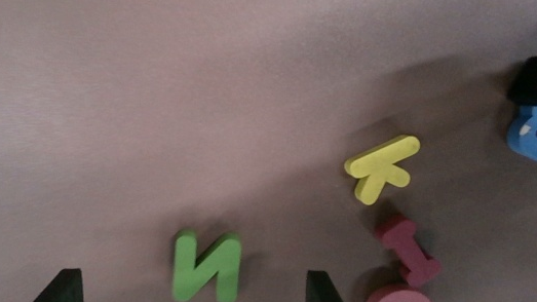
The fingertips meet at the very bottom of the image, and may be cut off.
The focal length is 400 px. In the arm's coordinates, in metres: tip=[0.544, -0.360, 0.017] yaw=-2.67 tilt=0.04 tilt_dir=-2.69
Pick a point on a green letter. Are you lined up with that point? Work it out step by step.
Green letter: at (219, 262)
Going straight down, the gripper lands at: (194, 278)
Offset right in the picture ≈ 0.012 m
Offset up in the picture ≈ 0.008 m
Picture right, in the arm's axes = (cos(yaw), sin(yaw)) = (cos(-2.67), sin(-2.67)) = (-0.891, -0.454)
Picture up, in the arm's axes = (-sin(yaw), cos(yaw)) = (0.454, -0.891)
Move = offset right · picture right + offset up · picture up = 0.012 · (-0.891, -0.454) + 0.008 · (0.454, -0.891) = (-0.007, -0.013) m
New position = tip + move = (0.544, -0.360) + (-0.007, -0.013) = (0.537, -0.373) m
Length of the move = √((-0.007)² + (-0.013)²) = 0.015 m
Lined up (within 0.02 m)? 0.015 < 0.02, so yes
